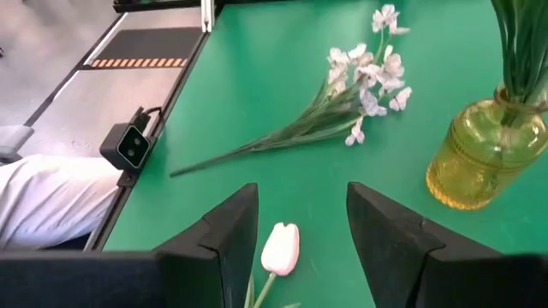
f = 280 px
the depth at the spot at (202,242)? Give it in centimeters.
6.2 centimeters.
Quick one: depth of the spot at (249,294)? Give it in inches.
10.3 inches.
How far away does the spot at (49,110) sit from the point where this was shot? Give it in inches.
77.4 inches.
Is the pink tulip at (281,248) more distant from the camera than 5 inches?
Yes.
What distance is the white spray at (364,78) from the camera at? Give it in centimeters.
34.3 centimeters.
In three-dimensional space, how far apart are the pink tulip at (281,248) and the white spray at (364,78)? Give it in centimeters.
22.8 centimeters.
